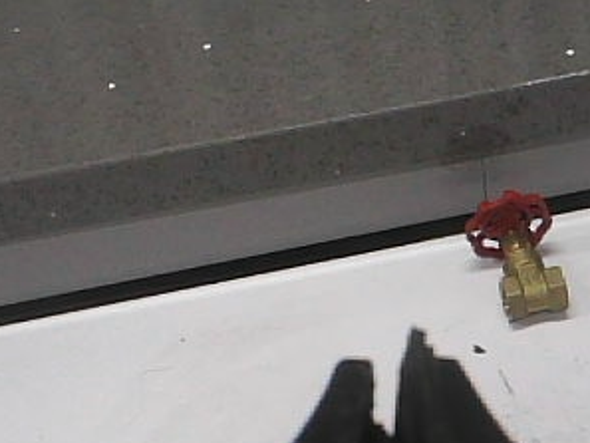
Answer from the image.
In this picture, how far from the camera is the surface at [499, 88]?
About 56.0 centimeters.
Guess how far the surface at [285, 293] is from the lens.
About 59.3 centimeters.
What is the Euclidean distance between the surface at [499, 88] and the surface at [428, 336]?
About 15.2 centimeters.
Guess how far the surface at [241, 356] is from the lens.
About 55.1 centimeters.
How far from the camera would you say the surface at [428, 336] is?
About 53.1 centimeters.
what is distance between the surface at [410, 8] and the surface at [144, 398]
About 33.4 centimeters.
